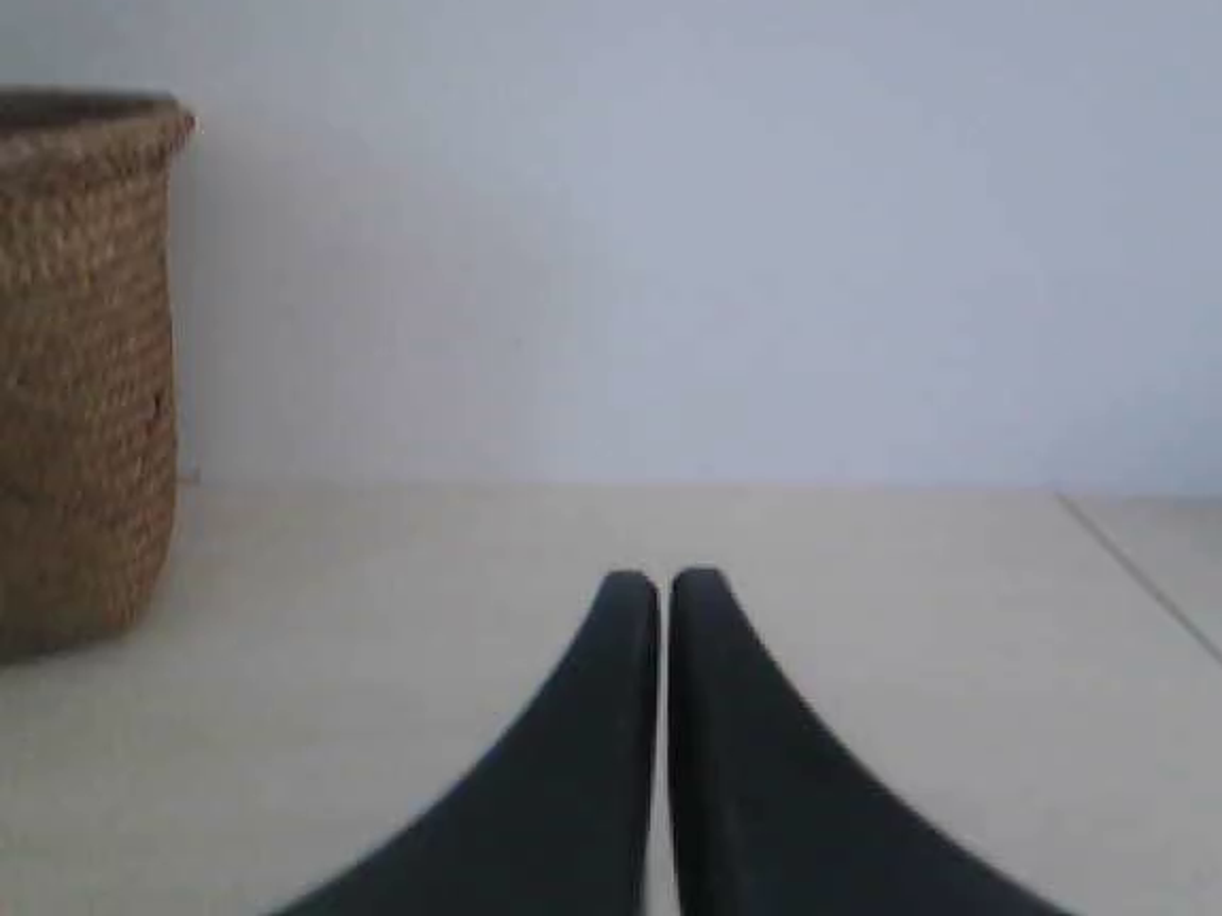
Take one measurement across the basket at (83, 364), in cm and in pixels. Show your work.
Physical size ≈ 28.8 cm
Opposite edges: (96, 92), (96, 640)
Size in the image = 640 − 92 = 548 px
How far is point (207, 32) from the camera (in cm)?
58.0
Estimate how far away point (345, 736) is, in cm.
45.7
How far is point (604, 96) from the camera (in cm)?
61.0
